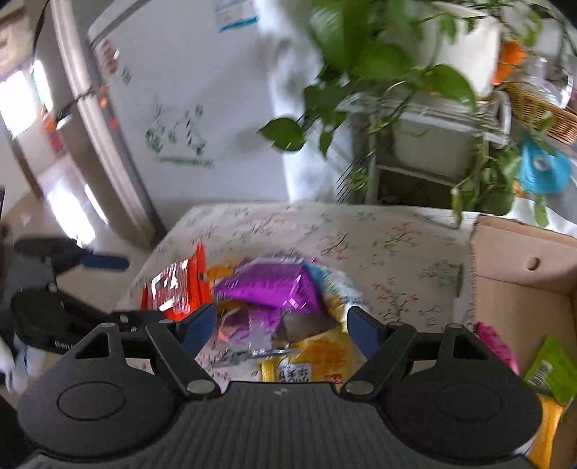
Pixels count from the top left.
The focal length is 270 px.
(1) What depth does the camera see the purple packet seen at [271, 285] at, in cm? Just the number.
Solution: 24
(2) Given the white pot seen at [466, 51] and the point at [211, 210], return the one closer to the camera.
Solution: white pot seen at [466, 51]
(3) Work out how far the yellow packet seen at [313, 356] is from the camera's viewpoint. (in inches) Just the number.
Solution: 9
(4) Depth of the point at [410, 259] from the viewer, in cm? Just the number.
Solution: 30
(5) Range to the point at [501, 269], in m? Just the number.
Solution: 0.22
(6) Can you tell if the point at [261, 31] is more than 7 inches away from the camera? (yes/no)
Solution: Yes
